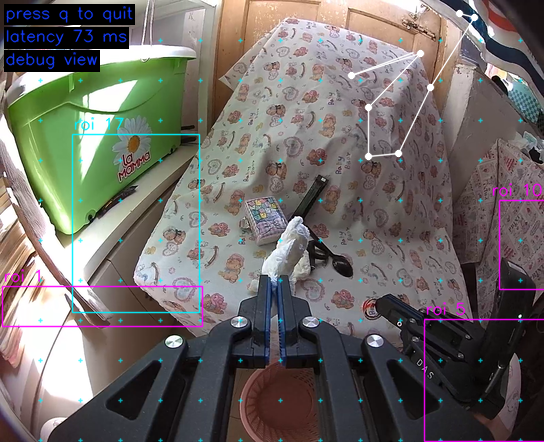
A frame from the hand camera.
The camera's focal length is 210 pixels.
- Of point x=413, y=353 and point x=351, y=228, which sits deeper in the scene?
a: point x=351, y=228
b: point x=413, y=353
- a
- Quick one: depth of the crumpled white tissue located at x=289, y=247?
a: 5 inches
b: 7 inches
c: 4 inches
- a
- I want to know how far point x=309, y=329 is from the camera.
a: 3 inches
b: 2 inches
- a
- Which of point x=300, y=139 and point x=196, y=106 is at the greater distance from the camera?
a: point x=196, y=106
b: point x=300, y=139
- a
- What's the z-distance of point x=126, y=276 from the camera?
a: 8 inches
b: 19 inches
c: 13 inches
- c
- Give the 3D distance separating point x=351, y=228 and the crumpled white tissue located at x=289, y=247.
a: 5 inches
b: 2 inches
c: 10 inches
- c
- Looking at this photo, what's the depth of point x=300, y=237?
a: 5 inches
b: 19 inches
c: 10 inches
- a
